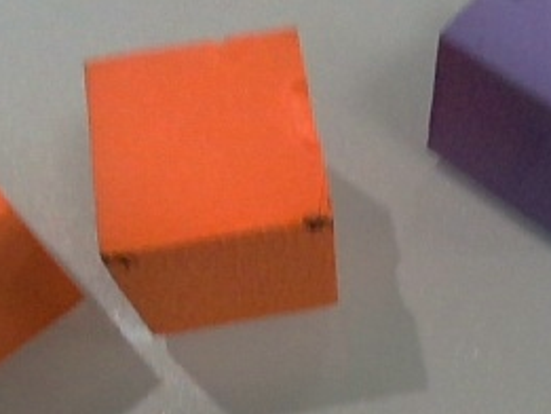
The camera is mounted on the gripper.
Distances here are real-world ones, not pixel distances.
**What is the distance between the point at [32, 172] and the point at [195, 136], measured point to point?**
Just about 0.095 m.

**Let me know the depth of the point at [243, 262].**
0.223 m from the camera.

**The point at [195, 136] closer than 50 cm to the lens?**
Yes.

